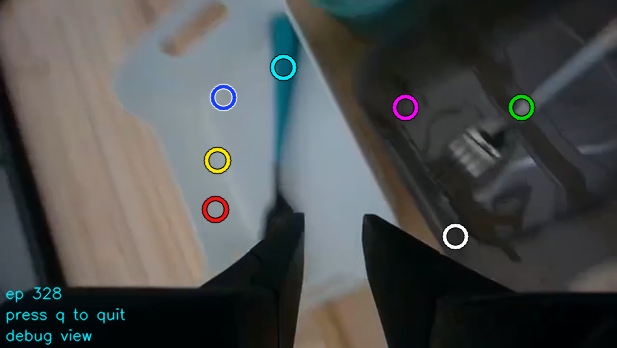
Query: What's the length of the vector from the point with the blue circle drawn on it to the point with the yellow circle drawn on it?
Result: 2.1 inches
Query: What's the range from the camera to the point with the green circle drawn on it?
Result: 7.2 inches
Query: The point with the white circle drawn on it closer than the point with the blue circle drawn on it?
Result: yes
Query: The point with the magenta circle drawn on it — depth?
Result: 8.3 inches
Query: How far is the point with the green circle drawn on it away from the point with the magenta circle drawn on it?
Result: 2.7 inches
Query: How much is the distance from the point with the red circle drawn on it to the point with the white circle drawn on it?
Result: 6.9 inches
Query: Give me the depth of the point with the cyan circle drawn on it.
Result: 9.4 inches
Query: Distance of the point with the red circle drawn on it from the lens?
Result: 9.7 inches
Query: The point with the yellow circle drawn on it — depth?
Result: 10.4 inches
